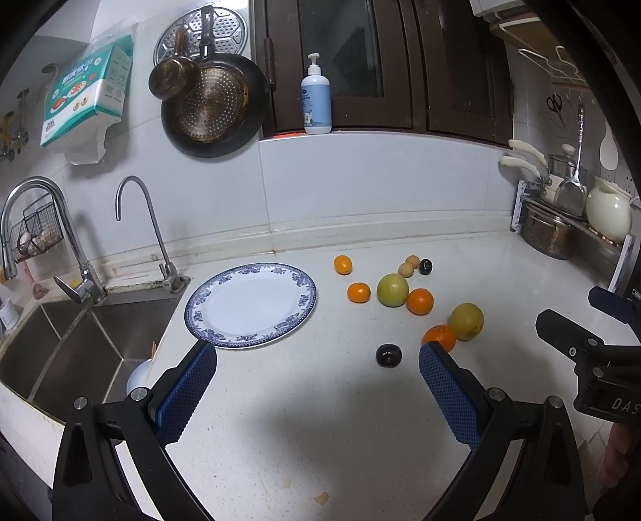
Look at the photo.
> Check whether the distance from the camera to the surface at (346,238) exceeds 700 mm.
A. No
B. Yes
A
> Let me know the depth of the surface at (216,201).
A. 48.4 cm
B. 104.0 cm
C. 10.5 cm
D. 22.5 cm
A
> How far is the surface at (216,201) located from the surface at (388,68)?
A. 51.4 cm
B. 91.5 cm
A
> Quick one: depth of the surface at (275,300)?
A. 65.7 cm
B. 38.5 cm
B
